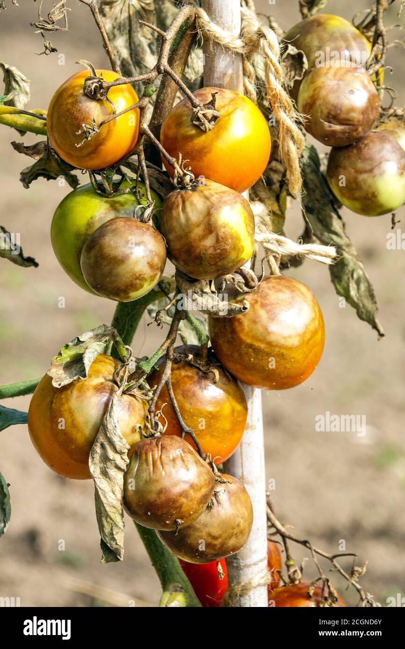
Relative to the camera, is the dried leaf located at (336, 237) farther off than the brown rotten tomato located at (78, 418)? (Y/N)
Y
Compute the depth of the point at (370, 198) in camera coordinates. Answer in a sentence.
From where the picture was taken, the point at (370, 198) is about 67cm away.
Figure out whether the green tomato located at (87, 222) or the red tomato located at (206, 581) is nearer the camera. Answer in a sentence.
Comparing the red tomato located at (206, 581) and the green tomato located at (87, 222), the smaller distance from the camera belongs to the green tomato.
